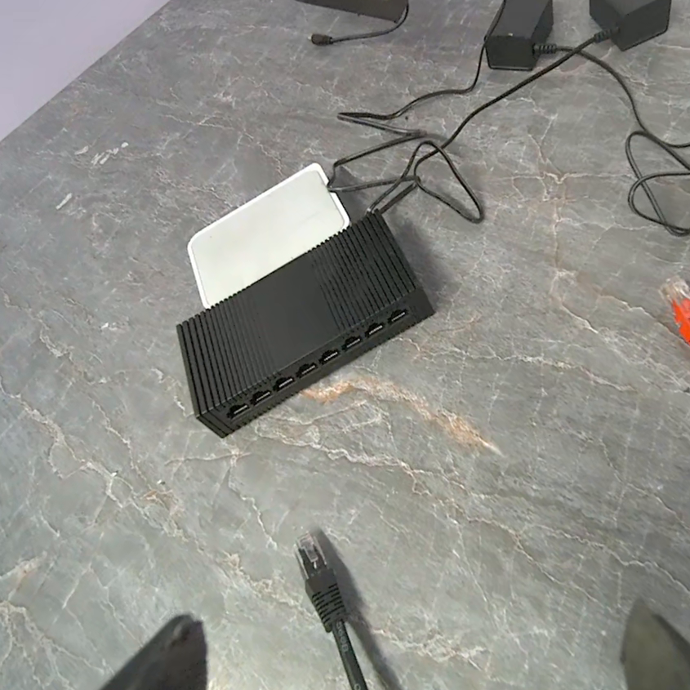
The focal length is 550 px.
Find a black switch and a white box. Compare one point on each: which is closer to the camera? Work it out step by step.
Black switch: pixel (300, 336), depth ~ 30.4 cm
White box: pixel (267, 236), depth ~ 35.6 cm
Comparison: 30.4 < 35.6
Closer: black switch
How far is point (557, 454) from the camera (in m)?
0.263
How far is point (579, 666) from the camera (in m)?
0.220
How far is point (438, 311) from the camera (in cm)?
32.0
